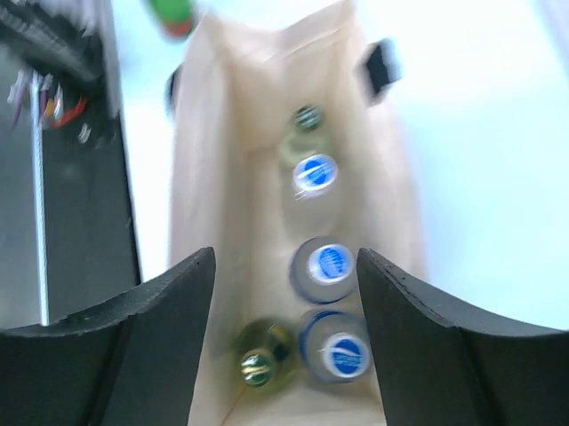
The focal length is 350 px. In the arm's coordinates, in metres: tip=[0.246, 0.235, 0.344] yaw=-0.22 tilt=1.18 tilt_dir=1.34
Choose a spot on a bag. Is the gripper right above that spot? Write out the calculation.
Bag: pixel (245, 77)
Spot straight below the gripper: (283, 298)
Offset right in the image ~ -0.037 m
Offset up in the image ~ 0.199 m
Image right, in the arm's axes = (cos(yaw), sin(yaw)) = (cos(-0.22), sin(-0.22)) = (0.976, -0.218)
Image up, in the arm's axes = (-sin(yaw), cos(yaw)) = (0.218, 0.976)
Move = offset right * image right + offset up * image up = -0.037 * (0.976, -0.218) + 0.199 * (0.218, 0.976) = (0.007, 0.202) m
Goal = tip + move = (0.246, 0.235) + (0.007, 0.202) = (0.253, 0.437) m
Length of the move = sqrt(0.007**2 + 0.202**2) = 0.202 m
Lined up (within 0.02 m)? 0.202 >= 0.02, so no
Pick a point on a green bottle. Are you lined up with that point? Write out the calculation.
Green bottle: pixel (265, 342)
Spot straight below the gripper: (283, 298)
Offset right in the image ~ -0.018 m
Offset up in the image ~ -0.048 m
Image right, in the arm's axes = (cos(yaw), sin(yaw)) = (cos(-0.22), sin(-0.22)) = (0.976, -0.218)
Image up, in the arm's axes = (-sin(yaw), cos(yaw)) = (0.218, 0.976)
Move = offset right * image right + offset up * image up = -0.018 * (0.976, -0.218) + (-0.048) * (0.218, 0.976) = (-0.028, -0.043) m
Goal = tip + move = (0.246, 0.235) + (-0.028, -0.043) = (0.218, 0.192) m
Length of the move = sqrt((-0.028)**2 + (-0.043)**2) = 0.051 m
Lined up (within 0.02 m)? 0.051 >= 0.02, so no
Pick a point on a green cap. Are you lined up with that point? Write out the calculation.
Green cap: pixel (308, 115)
Spot straight below the gripper: (283, 298)
Offset right in the image ~ 0.025 m
Offset up in the image ~ 0.165 m
Image right, in the arm's axes = (cos(yaw), sin(yaw)) = (cos(-0.22), sin(-0.22)) = (0.976, -0.218)
Image up, in the arm's axes = (-sin(yaw), cos(yaw)) = (0.218, 0.976)
Move = offset right * image right + offset up * image up = 0.025 * (0.976, -0.218) + 0.165 * (0.218, 0.976) = (0.060, 0.156) m
Goal = tip + move = (0.246, 0.235) + (0.060, 0.156) = (0.306, 0.391) m
Length of the move = sqrt(0.060**2 + 0.156**2) = 0.167 m
Lined up (within 0.02 m)? 0.167 >= 0.02, so no
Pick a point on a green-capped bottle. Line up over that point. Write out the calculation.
Green-capped bottle: pixel (307, 138)
Spot straight below the gripper: (283, 298)
Offset right in the image ~ 0.024 m
Offset up in the image ~ 0.151 m
Image right, in the arm's axes = (cos(yaw), sin(yaw)) = (cos(-0.22), sin(-0.22)) = (0.976, -0.218)
Image up, in the arm's axes = (-sin(yaw), cos(yaw)) = (0.218, 0.976)
Move = offset right * image right + offset up * image up = 0.024 * (0.976, -0.218) + 0.151 * (0.218, 0.976) = (0.056, 0.142) m
Goal = tip + move = (0.246, 0.235) + (0.056, 0.142) = (0.302, 0.377) m
Length of the move = sqrt(0.056**2 + 0.142**2) = 0.153 m
Lined up before the move (within 0.02 m)? 0.153 >= 0.02, so no
